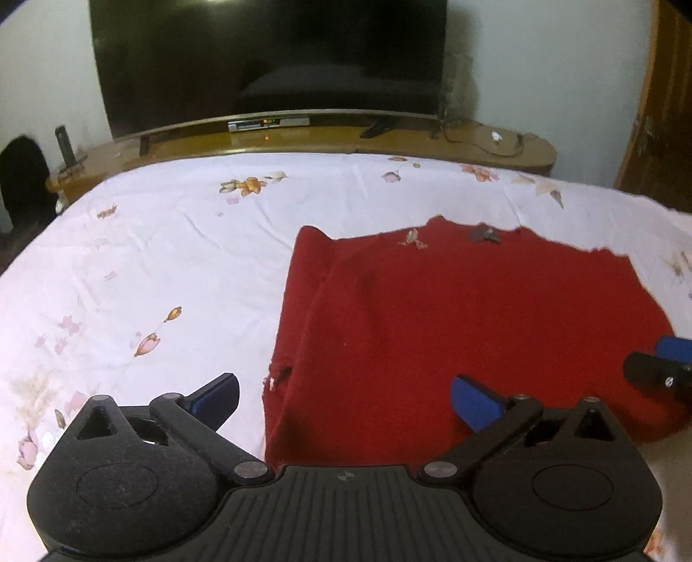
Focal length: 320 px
- What's the distance to the red garment at (467, 329) from the camera position? (Use 'not visible' if it's out of view.)
- about 252 mm
- The spot at (477, 390) further away than the spot at (579, 129)? True or false?
- false
